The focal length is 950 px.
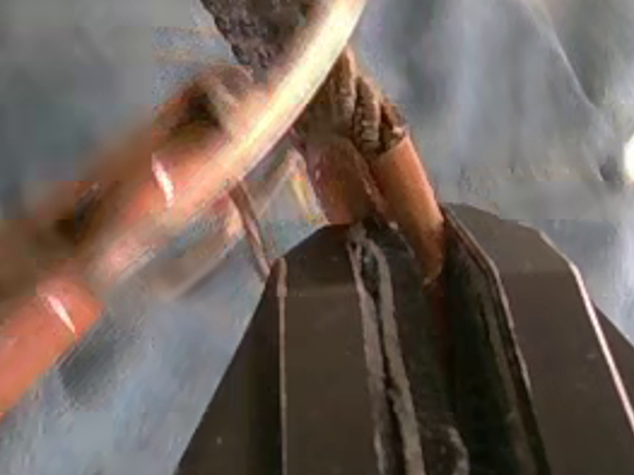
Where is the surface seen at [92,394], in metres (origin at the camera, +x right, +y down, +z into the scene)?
(-0.038, 0.027, 0.162)

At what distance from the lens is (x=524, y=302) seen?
7.2 centimetres

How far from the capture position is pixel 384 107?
87 millimetres

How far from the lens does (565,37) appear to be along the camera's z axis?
0.332 m

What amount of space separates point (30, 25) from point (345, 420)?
13.5 centimetres

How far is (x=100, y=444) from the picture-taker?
0.529 ft

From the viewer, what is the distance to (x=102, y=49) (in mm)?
186

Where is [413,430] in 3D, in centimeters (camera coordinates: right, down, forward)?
(0.7, 1.3, 6.7)

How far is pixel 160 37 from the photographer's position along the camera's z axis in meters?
0.197

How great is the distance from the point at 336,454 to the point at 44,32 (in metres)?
0.137

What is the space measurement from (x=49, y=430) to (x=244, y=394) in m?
0.098

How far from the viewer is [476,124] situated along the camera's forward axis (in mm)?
277

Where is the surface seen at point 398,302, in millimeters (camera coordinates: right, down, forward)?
(7, 5, 77)

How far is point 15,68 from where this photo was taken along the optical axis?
6.71 inches

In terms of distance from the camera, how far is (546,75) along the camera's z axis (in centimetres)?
31.4

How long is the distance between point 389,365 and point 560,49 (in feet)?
0.910
